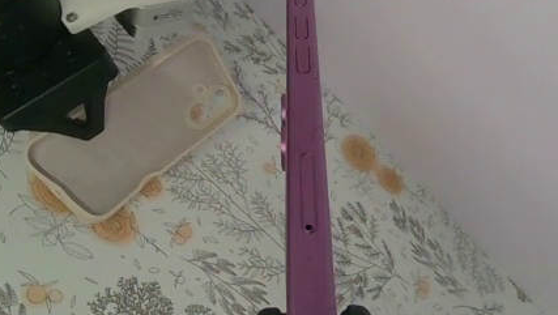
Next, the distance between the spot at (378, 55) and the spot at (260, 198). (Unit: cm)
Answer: Around 17.0 cm
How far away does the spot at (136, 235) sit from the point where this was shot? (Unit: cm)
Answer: Around 40.3 cm
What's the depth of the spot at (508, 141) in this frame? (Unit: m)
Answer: Around 0.472 m
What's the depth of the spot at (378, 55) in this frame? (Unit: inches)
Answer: Around 19.9 in
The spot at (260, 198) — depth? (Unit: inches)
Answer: Around 18.3 in
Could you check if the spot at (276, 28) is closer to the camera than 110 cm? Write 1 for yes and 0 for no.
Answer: 1
